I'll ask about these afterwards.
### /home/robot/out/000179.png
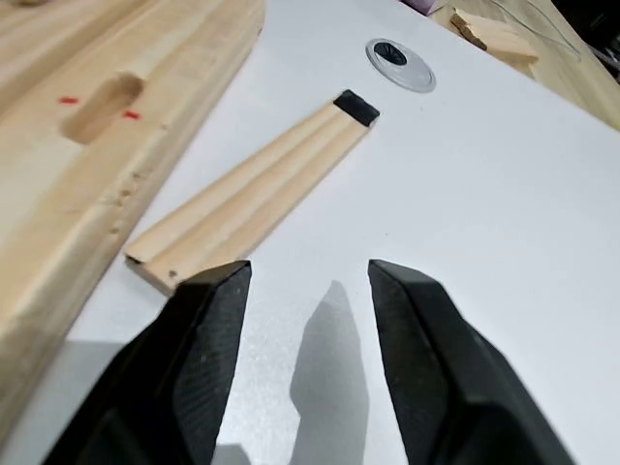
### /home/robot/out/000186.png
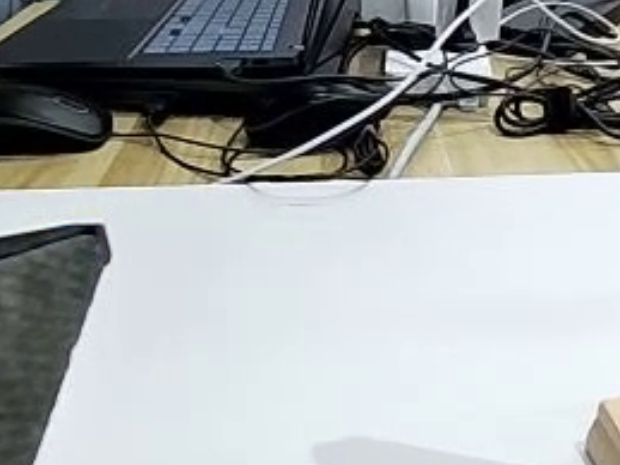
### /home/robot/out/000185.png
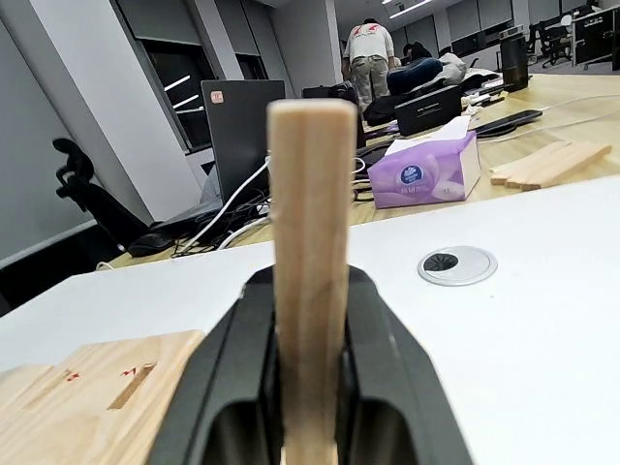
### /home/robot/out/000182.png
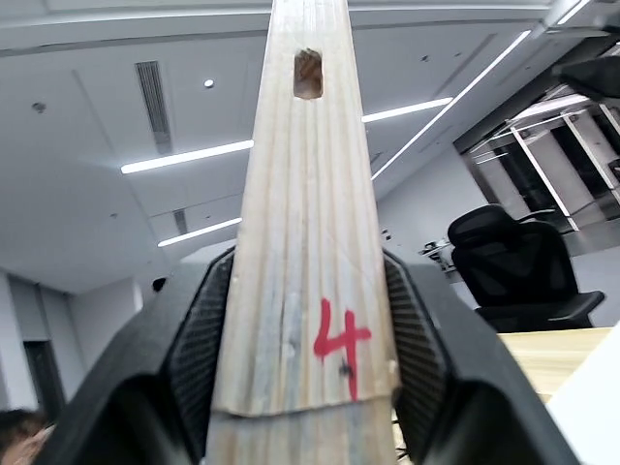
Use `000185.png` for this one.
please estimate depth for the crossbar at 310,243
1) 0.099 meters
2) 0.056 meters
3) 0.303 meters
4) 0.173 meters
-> 2)
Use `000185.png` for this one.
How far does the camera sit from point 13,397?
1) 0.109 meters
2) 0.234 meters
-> 2)
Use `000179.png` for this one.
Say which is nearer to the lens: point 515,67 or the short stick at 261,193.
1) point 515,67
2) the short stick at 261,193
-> 2)
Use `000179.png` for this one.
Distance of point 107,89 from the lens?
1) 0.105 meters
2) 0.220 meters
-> 1)
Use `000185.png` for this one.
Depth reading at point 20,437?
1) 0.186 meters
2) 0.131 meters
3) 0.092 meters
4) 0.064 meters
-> 1)
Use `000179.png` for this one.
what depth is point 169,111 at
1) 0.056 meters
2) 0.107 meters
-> 2)
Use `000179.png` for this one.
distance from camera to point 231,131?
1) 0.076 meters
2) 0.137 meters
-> 2)
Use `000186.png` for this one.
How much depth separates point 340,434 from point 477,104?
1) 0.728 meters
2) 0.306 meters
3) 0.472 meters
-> 2)
